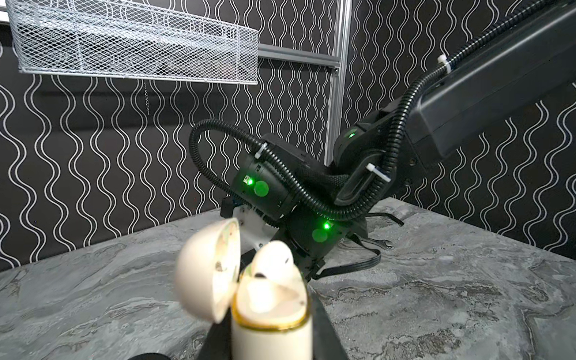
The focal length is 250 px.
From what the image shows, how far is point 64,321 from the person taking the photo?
0.328 m

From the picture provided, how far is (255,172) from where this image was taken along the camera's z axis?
0.219m

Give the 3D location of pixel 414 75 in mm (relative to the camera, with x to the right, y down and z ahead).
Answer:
(375, -293, 744)

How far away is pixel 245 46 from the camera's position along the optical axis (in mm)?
512

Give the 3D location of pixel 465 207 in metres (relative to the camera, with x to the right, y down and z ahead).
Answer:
(0.488, 0.069, 0.708)

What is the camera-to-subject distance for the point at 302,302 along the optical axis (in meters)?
0.069

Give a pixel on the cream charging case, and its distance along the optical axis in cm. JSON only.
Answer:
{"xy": [271, 350], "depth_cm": 5.9}

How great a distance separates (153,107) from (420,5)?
30.15 inches

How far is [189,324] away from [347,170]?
296 mm

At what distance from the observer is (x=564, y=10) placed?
0.178 metres

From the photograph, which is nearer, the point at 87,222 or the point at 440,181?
the point at 87,222

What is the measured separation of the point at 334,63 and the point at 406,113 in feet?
2.568

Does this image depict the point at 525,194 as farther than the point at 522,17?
Yes

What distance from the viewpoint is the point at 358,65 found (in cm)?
88.7

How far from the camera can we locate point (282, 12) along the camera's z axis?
727 millimetres

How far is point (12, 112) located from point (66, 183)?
0.461 ft

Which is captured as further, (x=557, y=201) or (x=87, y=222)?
(x=557, y=201)

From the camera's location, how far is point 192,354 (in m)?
0.304
